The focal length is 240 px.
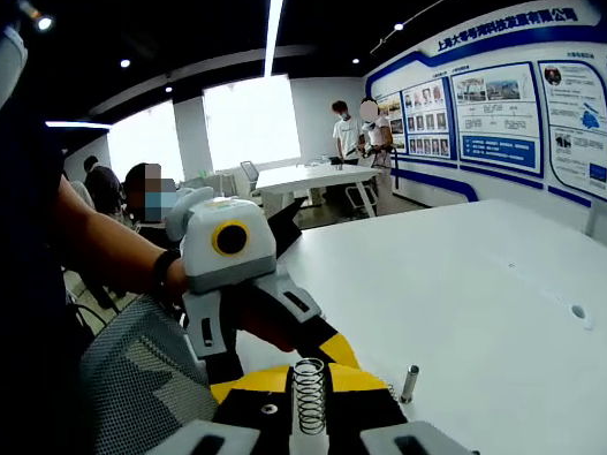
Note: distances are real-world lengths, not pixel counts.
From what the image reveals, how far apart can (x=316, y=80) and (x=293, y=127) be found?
1141 mm

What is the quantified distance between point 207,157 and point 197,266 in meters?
4.771

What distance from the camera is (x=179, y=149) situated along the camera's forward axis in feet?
13.685

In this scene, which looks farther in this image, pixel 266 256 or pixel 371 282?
pixel 371 282

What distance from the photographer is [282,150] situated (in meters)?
4.606

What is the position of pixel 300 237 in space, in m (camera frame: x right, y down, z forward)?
(-0.011, 0.032, 0.748)

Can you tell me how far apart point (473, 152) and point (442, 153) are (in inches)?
23.71

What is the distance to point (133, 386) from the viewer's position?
15.7 centimetres

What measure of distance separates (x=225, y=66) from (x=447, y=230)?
4.292m

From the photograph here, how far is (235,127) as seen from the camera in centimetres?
428.9

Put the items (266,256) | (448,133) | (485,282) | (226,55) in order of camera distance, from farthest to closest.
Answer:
(226,55)
(448,133)
(485,282)
(266,256)

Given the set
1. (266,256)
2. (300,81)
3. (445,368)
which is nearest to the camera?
(266,256)

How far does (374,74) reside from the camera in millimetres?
3867

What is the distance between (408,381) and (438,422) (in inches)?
2.63

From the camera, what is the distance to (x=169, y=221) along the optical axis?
174 millimetres

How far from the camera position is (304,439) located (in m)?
0.178

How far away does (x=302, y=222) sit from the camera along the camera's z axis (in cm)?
336.8

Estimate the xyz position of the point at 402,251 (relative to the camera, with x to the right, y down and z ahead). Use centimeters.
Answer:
(24.2, 5.6, 55.7)

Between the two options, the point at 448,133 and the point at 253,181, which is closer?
the point at 448,133

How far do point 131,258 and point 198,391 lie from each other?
0.610ft

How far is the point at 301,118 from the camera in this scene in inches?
176.01

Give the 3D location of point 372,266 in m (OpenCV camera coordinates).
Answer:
(0.151, 0.084, 0.511)
